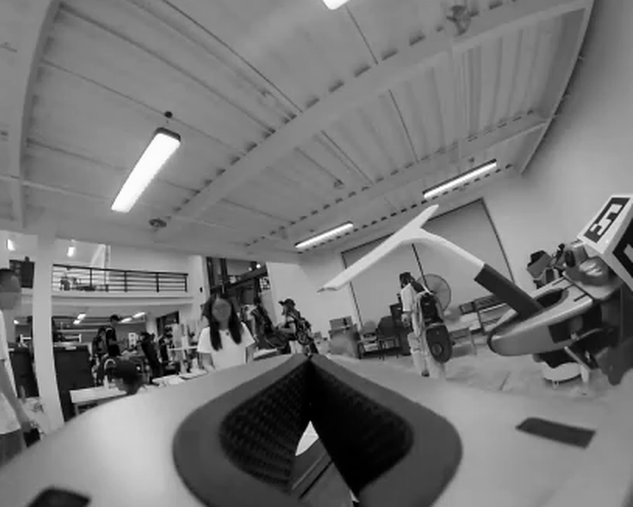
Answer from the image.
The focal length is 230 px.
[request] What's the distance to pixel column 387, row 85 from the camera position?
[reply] 1.52 m.
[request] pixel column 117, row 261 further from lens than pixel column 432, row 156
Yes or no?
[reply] Yes.
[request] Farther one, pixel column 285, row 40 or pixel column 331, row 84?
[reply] Pixel column 331, row 84.
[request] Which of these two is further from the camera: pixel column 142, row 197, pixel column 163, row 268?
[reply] Pixel column 163, row 268.
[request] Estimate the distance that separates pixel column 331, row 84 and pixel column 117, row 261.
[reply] 6.67 m.
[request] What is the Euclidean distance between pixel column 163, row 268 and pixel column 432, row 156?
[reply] 6.60 m.
